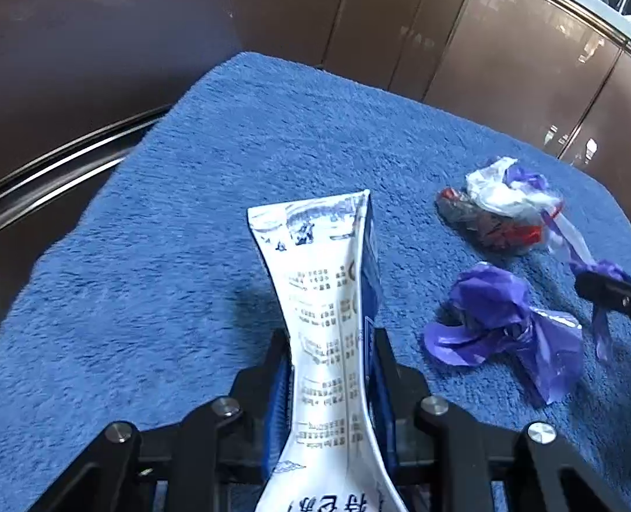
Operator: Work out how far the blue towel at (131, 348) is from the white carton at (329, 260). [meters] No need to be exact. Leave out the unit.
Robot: 0.10
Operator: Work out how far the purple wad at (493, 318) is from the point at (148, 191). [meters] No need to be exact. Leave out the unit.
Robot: 0.21
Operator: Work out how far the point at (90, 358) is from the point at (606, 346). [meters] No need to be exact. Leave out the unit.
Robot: 0.31
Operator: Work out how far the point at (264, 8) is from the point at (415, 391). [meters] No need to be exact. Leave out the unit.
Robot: 0.42
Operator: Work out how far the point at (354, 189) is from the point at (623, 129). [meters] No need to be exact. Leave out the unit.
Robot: 0.94
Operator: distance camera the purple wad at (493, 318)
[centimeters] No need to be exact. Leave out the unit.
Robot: 16
